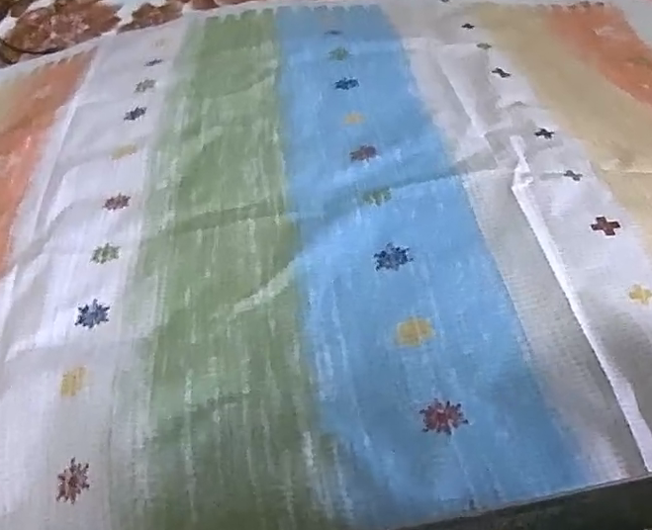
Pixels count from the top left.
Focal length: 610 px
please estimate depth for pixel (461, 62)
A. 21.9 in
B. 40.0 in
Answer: A
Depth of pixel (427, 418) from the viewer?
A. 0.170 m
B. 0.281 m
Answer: B
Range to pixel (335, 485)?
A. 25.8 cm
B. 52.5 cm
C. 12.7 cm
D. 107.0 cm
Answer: A
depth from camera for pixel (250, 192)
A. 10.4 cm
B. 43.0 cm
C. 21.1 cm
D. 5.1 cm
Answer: B
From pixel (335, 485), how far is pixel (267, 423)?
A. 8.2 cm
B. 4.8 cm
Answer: B
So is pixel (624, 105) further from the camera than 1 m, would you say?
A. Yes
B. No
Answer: B
